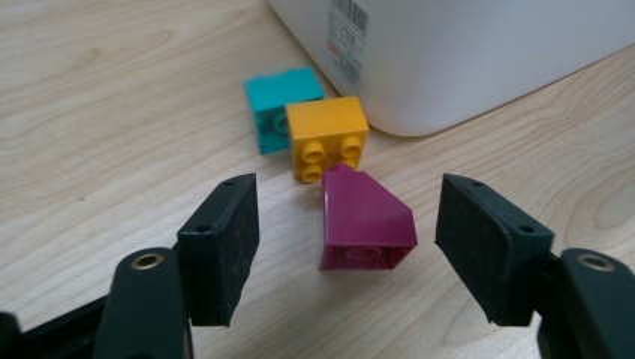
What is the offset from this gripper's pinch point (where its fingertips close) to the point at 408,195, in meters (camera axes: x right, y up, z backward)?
(0.033, 0.000, -0.041)

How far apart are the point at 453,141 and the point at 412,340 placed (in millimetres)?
102

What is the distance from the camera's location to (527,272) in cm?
6.8

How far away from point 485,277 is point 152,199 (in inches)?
5.25

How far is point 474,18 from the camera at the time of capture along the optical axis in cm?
10.2

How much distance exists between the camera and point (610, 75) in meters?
0.208

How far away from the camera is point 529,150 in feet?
0.568

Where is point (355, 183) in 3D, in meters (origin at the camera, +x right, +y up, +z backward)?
(0.014, -0.001, -0.119)

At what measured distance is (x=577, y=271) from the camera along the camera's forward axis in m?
0.060

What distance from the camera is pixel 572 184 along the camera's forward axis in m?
0.163

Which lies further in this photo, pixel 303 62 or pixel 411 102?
pixel 303 62

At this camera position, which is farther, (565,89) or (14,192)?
(565,89)

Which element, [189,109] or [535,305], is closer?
[535,305]

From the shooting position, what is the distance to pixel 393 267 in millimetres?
132

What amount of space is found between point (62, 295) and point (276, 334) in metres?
0.083

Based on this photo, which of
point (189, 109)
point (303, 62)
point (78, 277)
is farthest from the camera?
point (303, 62)

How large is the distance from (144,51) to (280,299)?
0.542 feet

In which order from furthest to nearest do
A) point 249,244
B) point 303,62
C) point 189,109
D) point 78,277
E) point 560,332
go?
1. point 303,62
2. point 189,109
3. point 78,277
4. point 249,244
5. point 560,332

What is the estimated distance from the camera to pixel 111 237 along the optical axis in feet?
0.442

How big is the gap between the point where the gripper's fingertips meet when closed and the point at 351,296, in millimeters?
42

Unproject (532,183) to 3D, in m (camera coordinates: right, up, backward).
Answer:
(0.108, -0.002, -0.162)

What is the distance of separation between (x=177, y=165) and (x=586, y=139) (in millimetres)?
218

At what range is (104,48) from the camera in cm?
19.1

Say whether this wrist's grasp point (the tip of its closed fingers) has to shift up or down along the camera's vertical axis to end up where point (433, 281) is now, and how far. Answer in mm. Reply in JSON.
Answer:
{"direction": "down", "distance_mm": 35}

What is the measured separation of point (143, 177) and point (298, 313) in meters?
0.094

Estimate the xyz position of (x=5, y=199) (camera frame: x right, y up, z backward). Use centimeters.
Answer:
(-13.6, -0.8, -14.0)

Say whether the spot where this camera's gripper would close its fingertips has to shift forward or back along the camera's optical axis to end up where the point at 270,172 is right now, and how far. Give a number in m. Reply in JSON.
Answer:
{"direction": "forward", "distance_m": 0.042}
